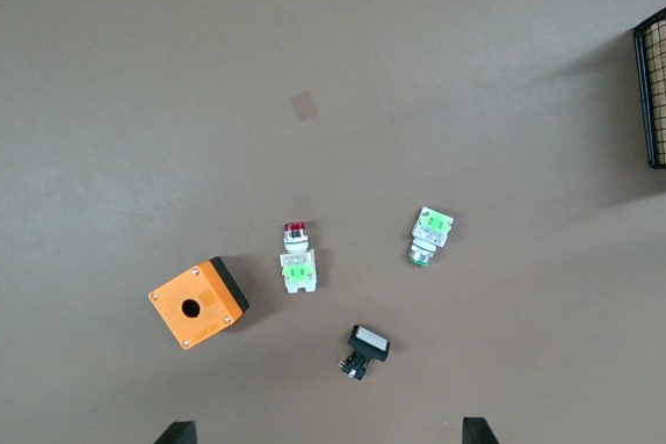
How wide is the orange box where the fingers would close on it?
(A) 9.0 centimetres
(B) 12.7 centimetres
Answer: A
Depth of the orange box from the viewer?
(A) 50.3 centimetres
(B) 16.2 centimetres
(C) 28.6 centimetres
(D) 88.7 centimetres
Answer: A
